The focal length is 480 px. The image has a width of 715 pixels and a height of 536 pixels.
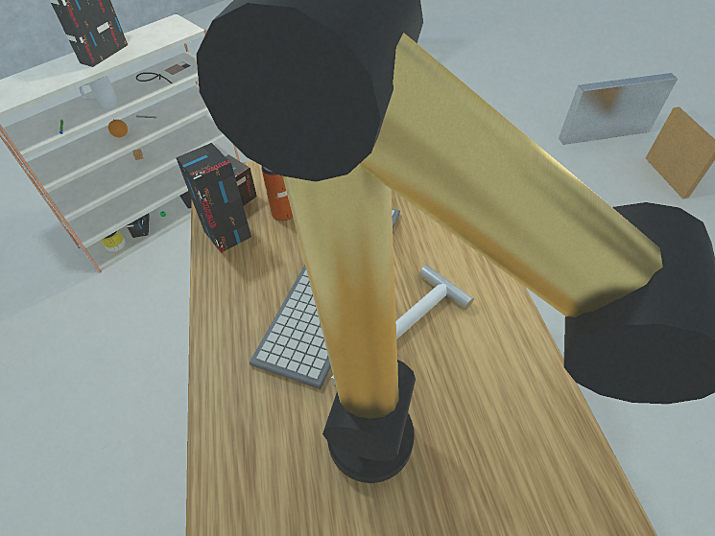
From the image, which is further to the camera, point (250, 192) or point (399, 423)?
point (250, 192)

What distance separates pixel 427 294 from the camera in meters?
0.883

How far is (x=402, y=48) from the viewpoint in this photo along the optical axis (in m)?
0.258

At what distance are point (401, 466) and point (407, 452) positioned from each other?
22 mm

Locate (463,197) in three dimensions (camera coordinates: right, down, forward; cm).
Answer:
(6.1, -4.1, 27.9)

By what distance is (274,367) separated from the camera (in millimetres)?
804

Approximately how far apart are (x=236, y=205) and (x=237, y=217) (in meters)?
0.029

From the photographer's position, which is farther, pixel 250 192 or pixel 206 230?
pixel 250 192

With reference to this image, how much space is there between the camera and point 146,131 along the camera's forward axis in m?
1.860

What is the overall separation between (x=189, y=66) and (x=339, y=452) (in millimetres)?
1700

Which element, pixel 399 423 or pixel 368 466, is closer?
pixel 399 423

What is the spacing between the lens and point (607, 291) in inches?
11.91

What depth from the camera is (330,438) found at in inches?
24.56

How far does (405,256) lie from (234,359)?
1.256ft

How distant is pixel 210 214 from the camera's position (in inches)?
35.62

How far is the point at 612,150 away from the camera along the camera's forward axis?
245.9 centimetres

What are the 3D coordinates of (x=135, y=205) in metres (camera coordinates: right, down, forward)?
(-0.925, -0.260, 2.021)

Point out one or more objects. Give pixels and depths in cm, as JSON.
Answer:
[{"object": "box", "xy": [215, 196], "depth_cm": 88.5}]
